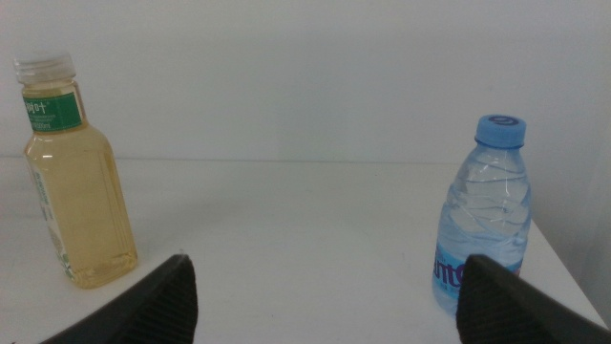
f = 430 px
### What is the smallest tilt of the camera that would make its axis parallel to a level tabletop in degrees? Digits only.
25

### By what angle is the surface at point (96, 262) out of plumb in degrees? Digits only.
1

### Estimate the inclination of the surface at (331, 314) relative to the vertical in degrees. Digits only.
90

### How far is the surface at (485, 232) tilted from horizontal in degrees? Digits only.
79

